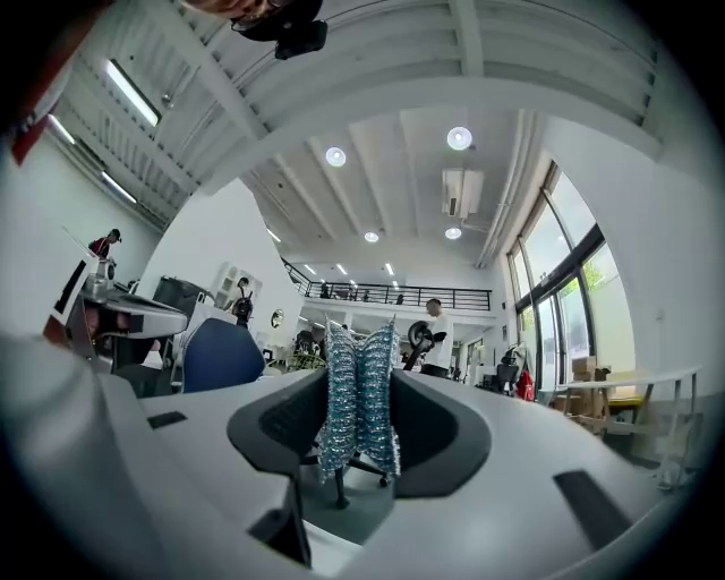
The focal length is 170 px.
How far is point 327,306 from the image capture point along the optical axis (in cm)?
696.1

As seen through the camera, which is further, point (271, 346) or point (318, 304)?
point (318, 304)

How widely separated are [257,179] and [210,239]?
14.584 ft

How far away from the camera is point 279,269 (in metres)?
4.34

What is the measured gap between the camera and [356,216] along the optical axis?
6.74m

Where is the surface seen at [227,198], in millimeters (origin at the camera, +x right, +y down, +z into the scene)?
(-2851, -1858, 2805)

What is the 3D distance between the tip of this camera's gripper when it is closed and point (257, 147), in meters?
2.09

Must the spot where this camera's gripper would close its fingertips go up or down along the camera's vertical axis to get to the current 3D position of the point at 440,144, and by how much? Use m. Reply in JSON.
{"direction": "up", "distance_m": 3.644}

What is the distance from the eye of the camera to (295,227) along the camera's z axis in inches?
300.35

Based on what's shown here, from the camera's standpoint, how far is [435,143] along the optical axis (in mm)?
3365

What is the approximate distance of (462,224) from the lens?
4754mm

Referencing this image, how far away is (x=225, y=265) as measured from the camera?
287.9cm

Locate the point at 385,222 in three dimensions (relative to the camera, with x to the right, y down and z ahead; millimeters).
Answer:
(891, -2505, 6370)

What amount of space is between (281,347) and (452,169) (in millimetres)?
6557

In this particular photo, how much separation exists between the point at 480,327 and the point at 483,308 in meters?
0.66

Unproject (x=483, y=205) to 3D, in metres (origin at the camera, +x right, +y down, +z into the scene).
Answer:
(3.634, -2.463, 4.259)

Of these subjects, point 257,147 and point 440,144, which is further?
point 440,144

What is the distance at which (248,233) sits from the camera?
338.4 cm

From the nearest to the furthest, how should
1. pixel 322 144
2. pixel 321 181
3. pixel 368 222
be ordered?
pixel 322 144
pixel 321 181
pixel 368 222

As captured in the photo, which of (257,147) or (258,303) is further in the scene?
(258,303)

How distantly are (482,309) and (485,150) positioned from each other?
4.68 metres

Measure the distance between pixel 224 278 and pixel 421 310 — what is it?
18.325 feet

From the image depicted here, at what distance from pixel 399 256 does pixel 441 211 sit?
236.2 centimetres

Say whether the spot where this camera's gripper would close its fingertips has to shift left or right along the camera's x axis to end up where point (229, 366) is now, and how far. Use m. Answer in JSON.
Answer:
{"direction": "left", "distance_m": 0.701}

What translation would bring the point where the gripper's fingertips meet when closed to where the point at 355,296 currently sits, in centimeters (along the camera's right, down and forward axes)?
(-30.6, 32.3, 686.6)

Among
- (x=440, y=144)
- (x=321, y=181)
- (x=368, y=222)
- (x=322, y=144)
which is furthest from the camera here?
(x=368, y=222)

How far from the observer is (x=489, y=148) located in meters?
2.85
